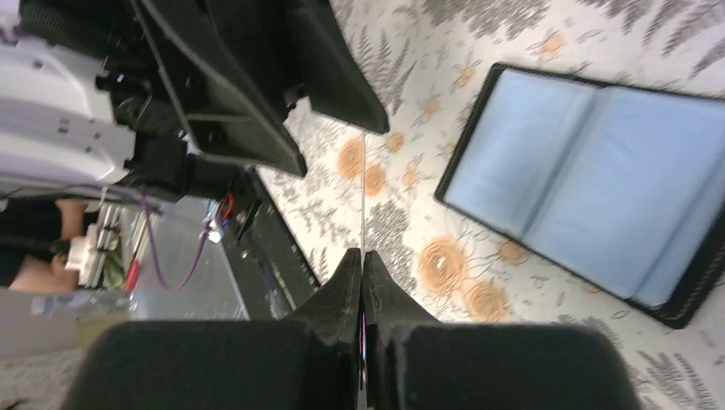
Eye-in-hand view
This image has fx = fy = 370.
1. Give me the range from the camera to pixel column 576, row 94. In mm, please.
Approx. 208 mm.
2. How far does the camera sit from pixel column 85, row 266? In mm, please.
Approx. 1242 mm.
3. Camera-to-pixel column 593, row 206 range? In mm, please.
Approx. 192 mm.
